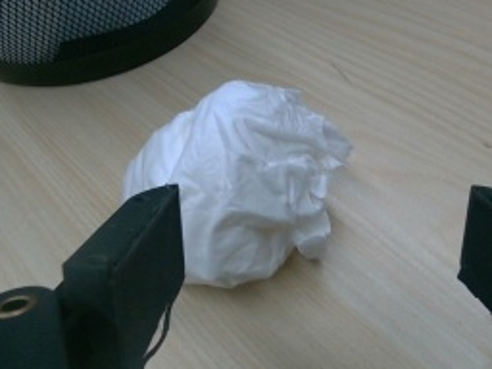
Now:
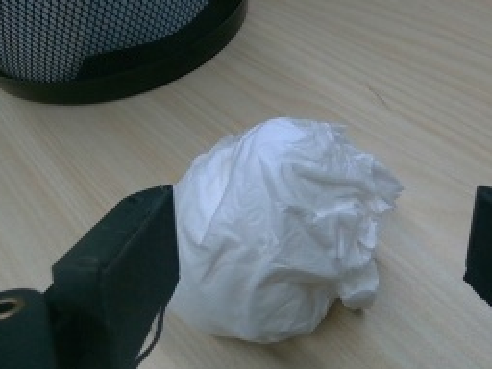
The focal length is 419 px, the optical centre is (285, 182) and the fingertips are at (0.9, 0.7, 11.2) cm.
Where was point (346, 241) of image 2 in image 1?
[297, 189]
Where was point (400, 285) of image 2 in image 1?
[355, 238]
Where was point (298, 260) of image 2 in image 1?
[251, 204]
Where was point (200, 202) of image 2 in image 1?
[164, 157]
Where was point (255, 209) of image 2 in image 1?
[211, 159]
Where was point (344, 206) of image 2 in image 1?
[296, 160]
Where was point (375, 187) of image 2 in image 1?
[327, 146]
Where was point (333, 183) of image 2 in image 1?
[285, 139]
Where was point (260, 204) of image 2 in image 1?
[215, 154]
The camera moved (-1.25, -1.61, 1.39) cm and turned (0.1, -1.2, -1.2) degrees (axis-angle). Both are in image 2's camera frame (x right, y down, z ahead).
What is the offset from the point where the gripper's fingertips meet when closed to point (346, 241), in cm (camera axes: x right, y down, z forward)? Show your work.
Match in image 1: (297, 189)
Lens distortion: small
With the camera's turn undone = (297, 189) rotated by (-0.1, 1.2, 1.2) degrees = (306, 190)
Disparity in y = 190 - 241 = -51 px
Pixels from centre = 190 - 182 = 8 px
Depth = (focal length * move down - pixels from centre * move ahead) / disparity = (419 * (-1.61) - 8 * 1.39) / (-51) = (-674.59 - 11.12) / (-51) = -685.71 / (-51) = 13.4 cm
Right of the camera = (x - centre x) * depth / focal length = (346 - 285) * 13.4 / 419 = 2.0 cm
Down from the camera = (y - centre y) * depth / focal length = (241 - 182) * 13.4 / 419 = 1.9 cm
Offset = (right, down, depth) - fingertips = (2.0, 1.9, 13.4) - (0.9, 0.7, 11.2) = (1.1, 1.2, 2.2) cm
Would closing now pinch that exact spot? no
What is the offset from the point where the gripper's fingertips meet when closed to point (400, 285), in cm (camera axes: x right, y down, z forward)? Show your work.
Match in image 1: (355, 238)
Lens distortion: small
With the camera's turn undone = (355, 238) rotated by (-0.1, 1.2, 1.2) degrees = (363, 241)
Disparity in y = 241 - 285 = -44 px
Pixels from centre = 241 - 182 = 59 px
Depth = (focal length * move down - pixels from centre * move ahead) / disparity = (419 * (-1.61) - 59 * 1.39) / (-44) = (-674.59 - 82.01) / (-44) = -756.6 / (-44) = 17.2 cm
Right of the camera = (x - centre x) * depth / focal length = (400 - 285) * 17.2 / 419 = 4.7 cm
Down from the camera = (y - centre y) * depth / focal length = (285 - 182) * 17.2 / 419 = 4.2 cm
Offset = (right, down, depth) - fingertips = (4.7, 4.2, 17.2) - (0.9, 0.7, 11.2) = (3.8, 3.5, 6.0) cm
Would closing now pinch that exact spot? no
